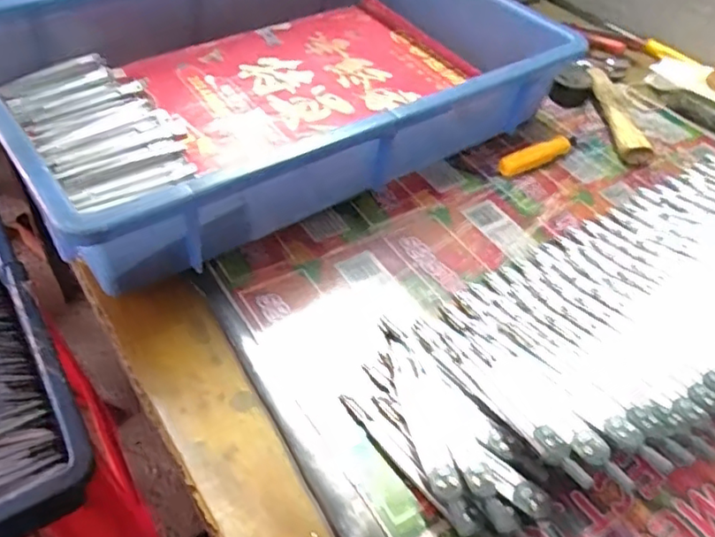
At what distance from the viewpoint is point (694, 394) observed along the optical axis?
32.9 cm

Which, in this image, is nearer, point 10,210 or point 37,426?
point 37,426

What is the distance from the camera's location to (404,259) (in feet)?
1.373

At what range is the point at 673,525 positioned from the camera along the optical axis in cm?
31.4

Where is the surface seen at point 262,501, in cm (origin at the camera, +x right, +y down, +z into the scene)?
(-4.7, 11.4, 29.6)

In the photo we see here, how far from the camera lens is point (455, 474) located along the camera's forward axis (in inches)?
11.78

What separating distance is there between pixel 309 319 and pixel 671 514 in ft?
0.715

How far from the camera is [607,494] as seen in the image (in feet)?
1.046

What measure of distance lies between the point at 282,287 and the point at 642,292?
0.226m

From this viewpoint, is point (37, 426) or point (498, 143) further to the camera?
point (498, 143)

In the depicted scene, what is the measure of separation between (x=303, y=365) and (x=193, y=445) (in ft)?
0.250

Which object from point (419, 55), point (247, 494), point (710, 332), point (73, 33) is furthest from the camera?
point (419, 55)

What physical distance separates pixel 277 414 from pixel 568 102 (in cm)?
41.6

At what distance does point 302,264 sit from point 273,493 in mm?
157

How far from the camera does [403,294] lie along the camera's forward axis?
392 mm

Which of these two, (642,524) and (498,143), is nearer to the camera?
(642,524)

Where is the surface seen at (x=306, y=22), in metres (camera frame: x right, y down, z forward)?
(-0.053, -0.254, 0.621)

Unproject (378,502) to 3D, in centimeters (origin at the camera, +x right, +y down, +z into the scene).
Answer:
(1.0, 11.5, 30.1)

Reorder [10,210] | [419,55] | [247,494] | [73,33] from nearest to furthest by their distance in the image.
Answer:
1. [247,494]
2. [73,33]
3. [419,55]
4. [10,210]

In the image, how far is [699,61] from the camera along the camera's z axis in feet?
2.101

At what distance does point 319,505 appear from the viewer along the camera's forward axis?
0.300 meters

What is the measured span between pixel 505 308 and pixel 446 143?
0.500ft

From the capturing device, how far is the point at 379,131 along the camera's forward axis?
1.288 ft
